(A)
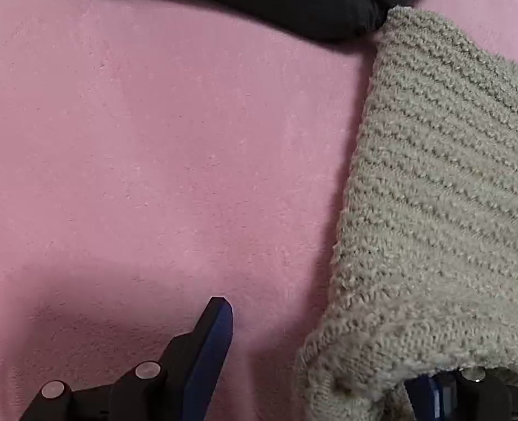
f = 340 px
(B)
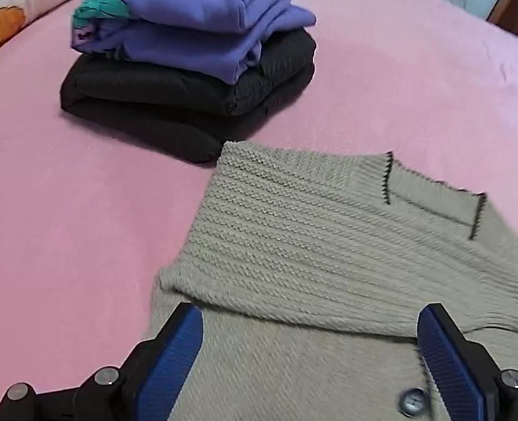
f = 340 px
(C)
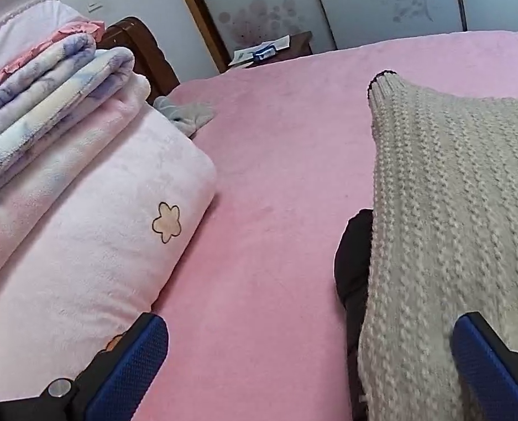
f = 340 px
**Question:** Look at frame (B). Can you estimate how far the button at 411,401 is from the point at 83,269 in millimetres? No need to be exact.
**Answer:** Roughly 329 mm in a straight line.

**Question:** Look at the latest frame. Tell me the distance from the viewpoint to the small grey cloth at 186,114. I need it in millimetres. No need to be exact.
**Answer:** 925 mm or so.

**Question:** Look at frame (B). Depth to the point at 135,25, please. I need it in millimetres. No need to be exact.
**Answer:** Estimated at 305 mm.

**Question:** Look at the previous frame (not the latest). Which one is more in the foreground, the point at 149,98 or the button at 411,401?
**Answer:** The button at 411,401 is the nearer one.

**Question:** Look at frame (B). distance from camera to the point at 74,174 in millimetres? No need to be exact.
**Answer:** Looks like 350 mm.

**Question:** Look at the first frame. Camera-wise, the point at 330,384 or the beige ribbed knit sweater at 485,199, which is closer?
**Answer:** The point at 330,384 sits closer.

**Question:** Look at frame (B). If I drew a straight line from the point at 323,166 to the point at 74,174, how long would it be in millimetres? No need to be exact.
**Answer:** approx 287 mm

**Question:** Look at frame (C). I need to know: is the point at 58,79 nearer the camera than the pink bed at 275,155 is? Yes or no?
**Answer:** yes

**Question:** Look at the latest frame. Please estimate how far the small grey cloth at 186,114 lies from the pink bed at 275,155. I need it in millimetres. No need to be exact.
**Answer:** The distance is about 434 mm.

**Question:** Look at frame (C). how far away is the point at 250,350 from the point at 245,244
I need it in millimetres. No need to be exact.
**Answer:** 160 mm

